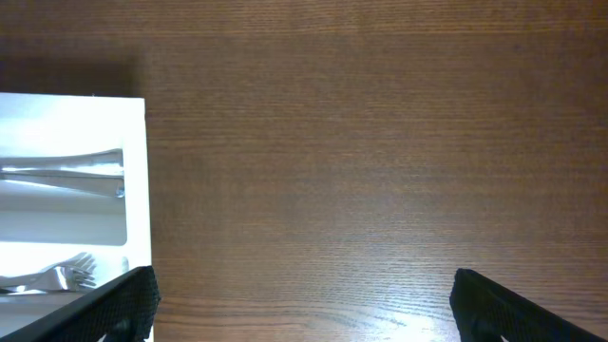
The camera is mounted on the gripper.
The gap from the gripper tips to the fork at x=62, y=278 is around 12.0 in.
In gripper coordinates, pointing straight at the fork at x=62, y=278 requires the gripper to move down.
